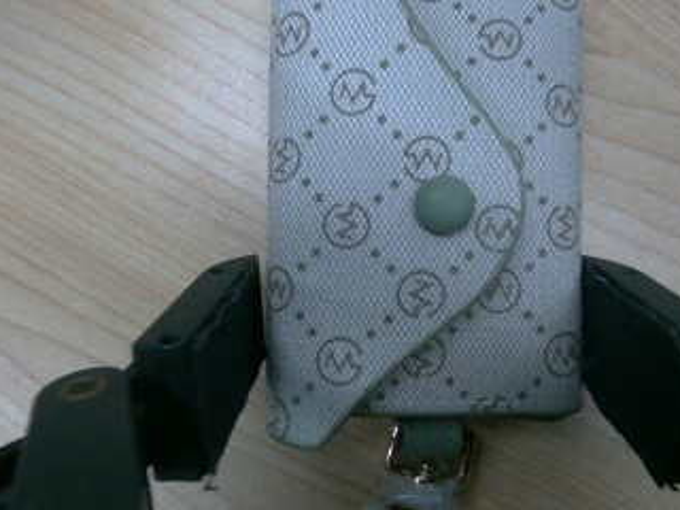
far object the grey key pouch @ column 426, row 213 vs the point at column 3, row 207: the point at column 3, row 207
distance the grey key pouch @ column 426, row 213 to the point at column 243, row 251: 0.050 metres
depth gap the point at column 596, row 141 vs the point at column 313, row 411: 0.021 metres
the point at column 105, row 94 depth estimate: 0.114 metres
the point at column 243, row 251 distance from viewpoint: 0.111 metres
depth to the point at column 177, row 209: 0.112 metres
